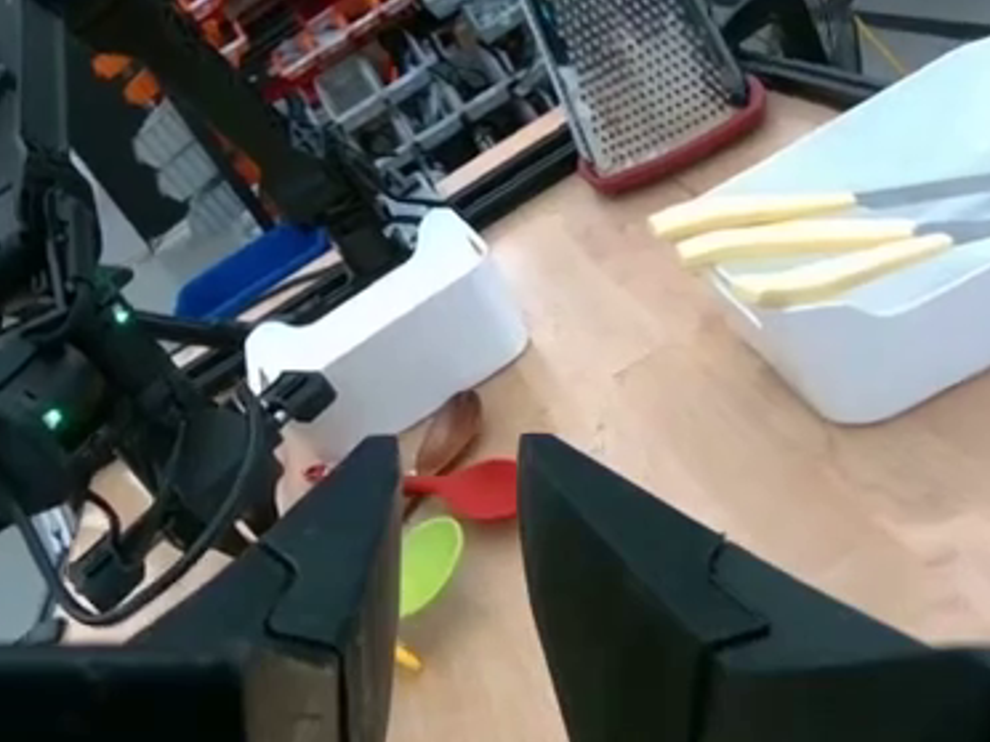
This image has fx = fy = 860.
- Which word, left or right, makes 'the handle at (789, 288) is not to the ___ of the gripper' true from the camera's view?
= left
- Coming at the handle from the side opposite the gripper: is that from the left or right in the image?
= right
